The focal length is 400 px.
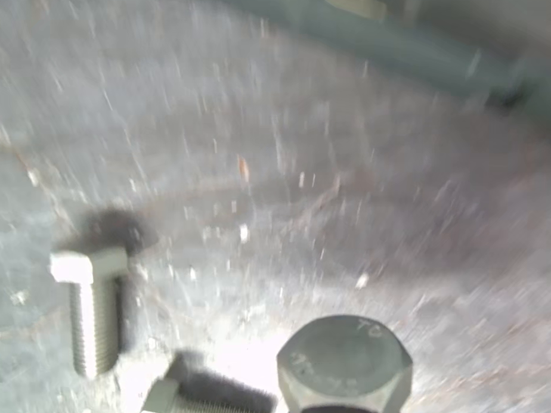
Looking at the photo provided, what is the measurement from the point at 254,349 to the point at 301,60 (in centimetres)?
11.5

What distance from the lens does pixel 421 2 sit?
6.03 inches

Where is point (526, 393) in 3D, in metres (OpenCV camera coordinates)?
(0.109, 0.077, 0.158)

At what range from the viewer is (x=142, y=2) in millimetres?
172

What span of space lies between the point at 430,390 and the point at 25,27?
218mm

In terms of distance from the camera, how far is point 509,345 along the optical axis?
0.517ft

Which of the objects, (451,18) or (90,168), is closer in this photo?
(451,18)

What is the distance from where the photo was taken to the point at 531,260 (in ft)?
0.505

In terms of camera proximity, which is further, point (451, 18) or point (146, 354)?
point (146, 354)

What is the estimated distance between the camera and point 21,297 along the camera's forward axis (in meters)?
0.190

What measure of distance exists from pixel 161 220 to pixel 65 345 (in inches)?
2.58

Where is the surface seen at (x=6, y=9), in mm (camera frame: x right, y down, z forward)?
(-104, -73, 182)

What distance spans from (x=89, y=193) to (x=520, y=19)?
0.188 m

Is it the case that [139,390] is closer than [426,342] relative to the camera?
No

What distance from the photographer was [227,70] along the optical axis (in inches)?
6.65

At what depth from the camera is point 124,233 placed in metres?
0.181

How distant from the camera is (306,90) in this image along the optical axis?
0.164 metres
